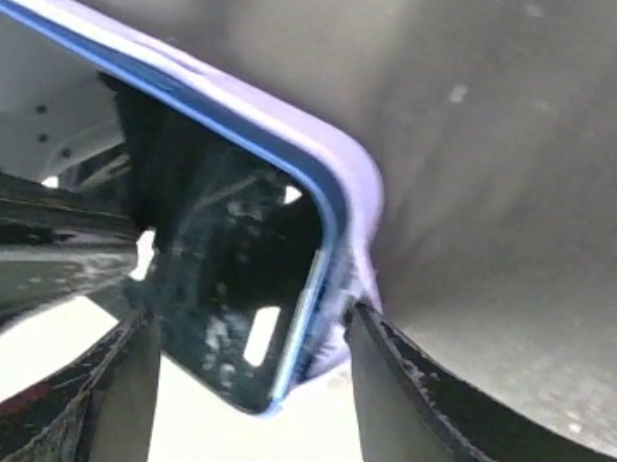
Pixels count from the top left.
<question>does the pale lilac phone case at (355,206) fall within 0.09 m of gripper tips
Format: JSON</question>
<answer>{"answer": true}</answer>
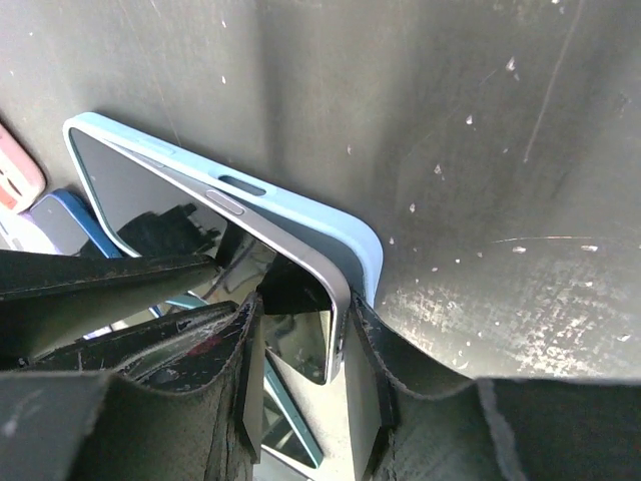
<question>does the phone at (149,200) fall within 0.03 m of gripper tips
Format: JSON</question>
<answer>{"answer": false}</answer>
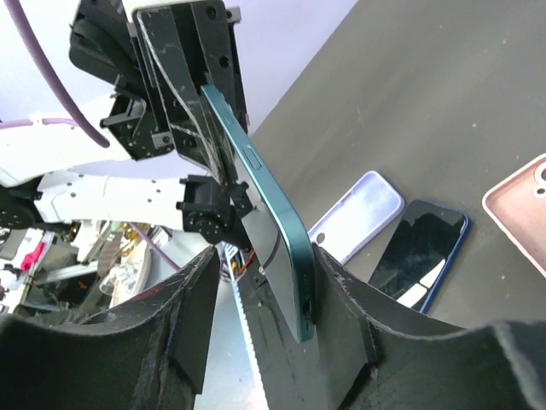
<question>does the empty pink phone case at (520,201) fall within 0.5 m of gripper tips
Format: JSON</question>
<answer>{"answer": true}</answer>
